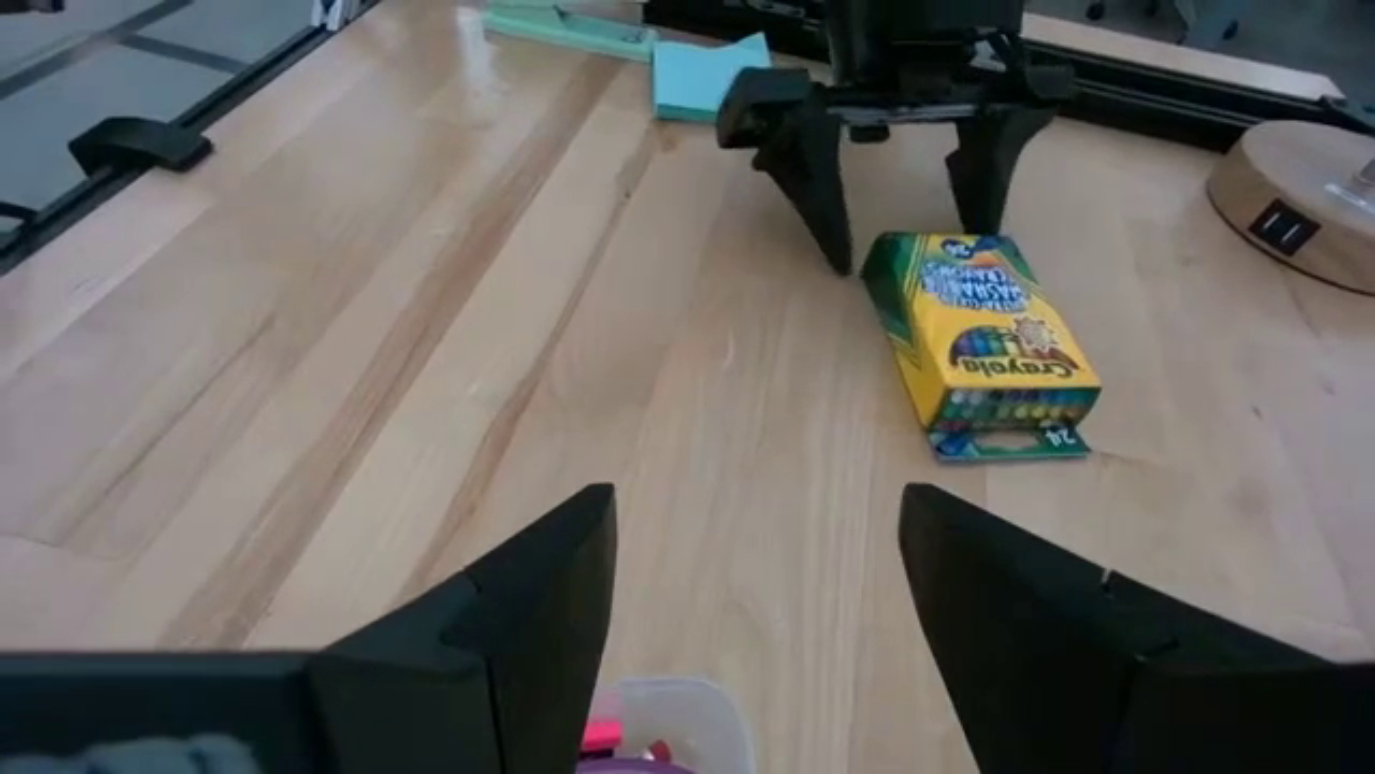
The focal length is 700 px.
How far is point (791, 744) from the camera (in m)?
0.206
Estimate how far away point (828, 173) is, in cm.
32.3
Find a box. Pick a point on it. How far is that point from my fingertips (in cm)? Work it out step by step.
Where the fingertips would meet: at (759, 511), depth ~ 10.9 cm
Box: at (1000, 377), depth ~ 27.6 cm
Forward = object depth - fingertip depth = 27.6 - 10.9 = 16.7 cm
Right of the fingertips ~ 11.2 cm
Down from the fingertips ~ -2.4 cm
Distance = sqrt(forward**2 + right**2 + down**2) = sqrt(16.7**2 + 11.2**2 + (-2.4)**2) = 20.3 cm
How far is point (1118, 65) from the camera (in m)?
0.502
